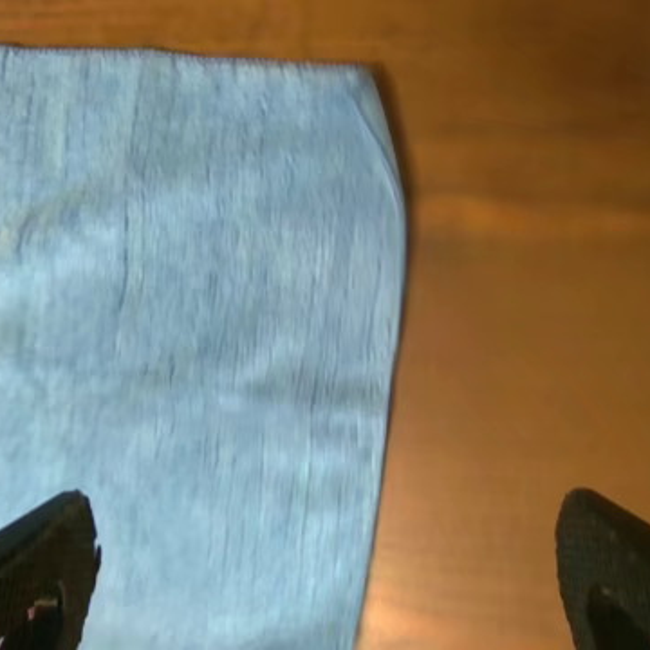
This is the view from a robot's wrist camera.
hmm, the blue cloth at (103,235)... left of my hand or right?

left

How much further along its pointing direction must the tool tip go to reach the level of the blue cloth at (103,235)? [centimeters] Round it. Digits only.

20

